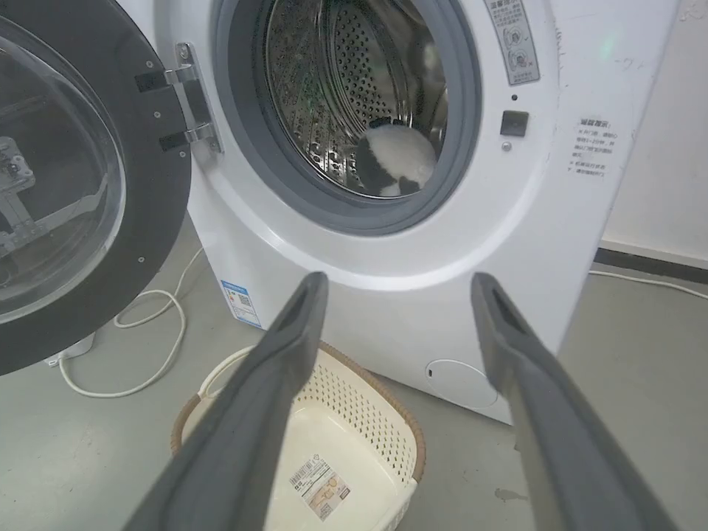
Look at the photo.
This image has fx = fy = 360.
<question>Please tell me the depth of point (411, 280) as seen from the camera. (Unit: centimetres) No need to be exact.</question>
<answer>Estimated at 48 centimetres.</answer>
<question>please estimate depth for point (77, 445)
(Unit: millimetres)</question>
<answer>Looks like 652 millimetres.</answer>
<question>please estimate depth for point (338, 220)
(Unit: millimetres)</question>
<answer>Looks like 506 millimetres.</answer>
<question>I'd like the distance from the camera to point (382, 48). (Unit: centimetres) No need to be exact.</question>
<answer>68 centimetres or so.</answer>
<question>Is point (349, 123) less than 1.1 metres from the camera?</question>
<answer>Yep.</answer>
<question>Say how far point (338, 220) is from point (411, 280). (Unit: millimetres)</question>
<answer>I get 130 millimetres.</answer>
